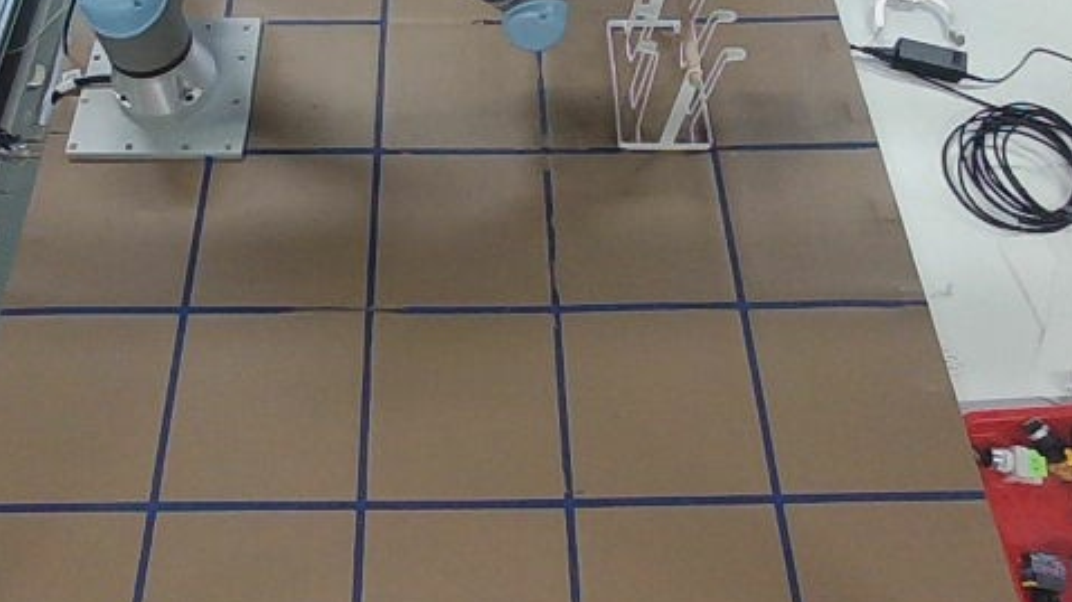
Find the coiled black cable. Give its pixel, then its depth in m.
(976, 166), 1.239 m
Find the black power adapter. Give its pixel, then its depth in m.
(927, 57), 1.329 m
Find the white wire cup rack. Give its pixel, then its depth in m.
(661, 104), 1.207 m
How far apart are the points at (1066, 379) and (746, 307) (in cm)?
43.5
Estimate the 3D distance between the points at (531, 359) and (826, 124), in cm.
56.2
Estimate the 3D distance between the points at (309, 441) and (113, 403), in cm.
24.8
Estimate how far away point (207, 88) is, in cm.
120.0
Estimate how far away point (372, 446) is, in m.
0.978
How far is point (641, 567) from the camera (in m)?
0.909
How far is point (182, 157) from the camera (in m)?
1.178
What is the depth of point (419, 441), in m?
0.980
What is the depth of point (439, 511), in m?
0.941
